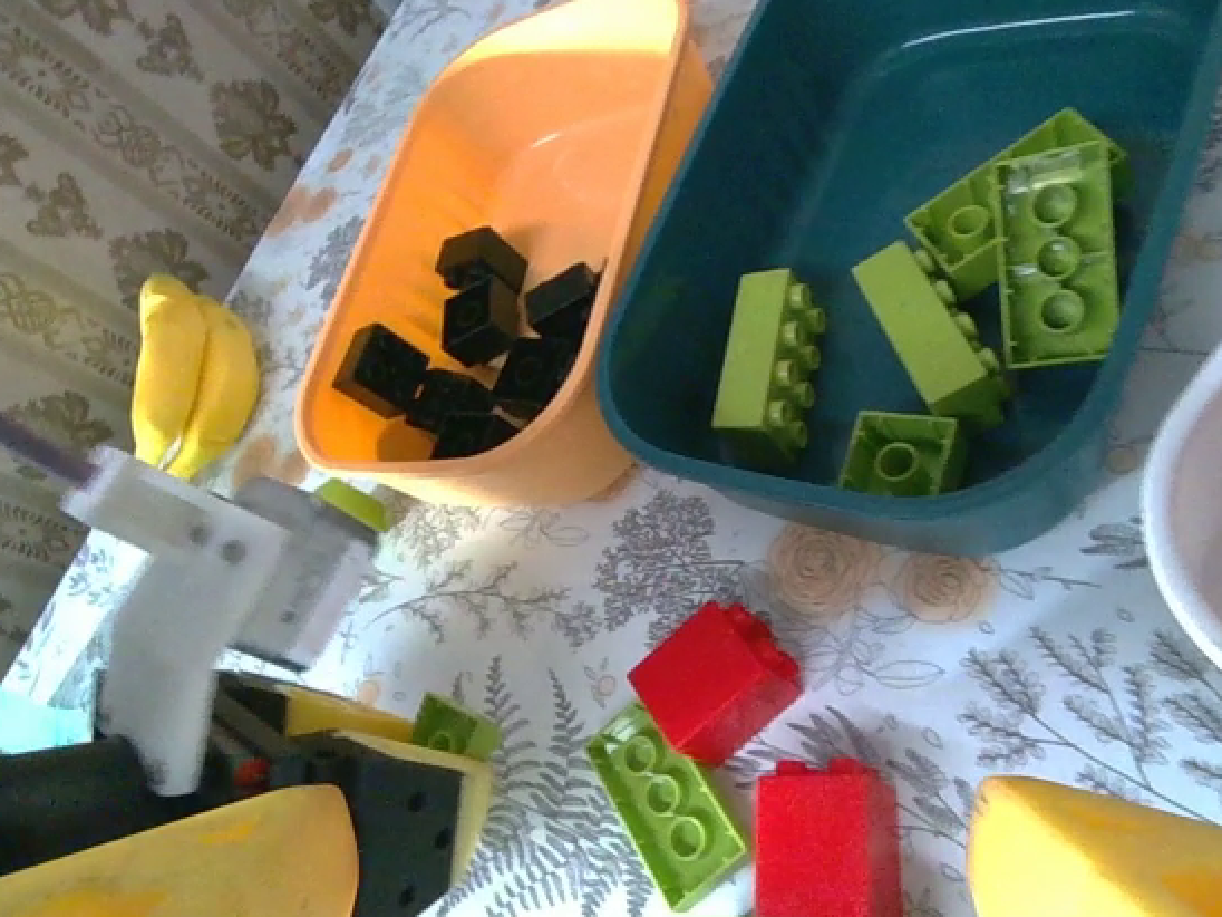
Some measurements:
Right or left: which direction should I push the teal tub near (823, 94) to close its gap with the photo's centre line? Answer: left
Is the teal tub near (823, 94) neither right of the centre nor in the exact middle of the photo? Answer: no
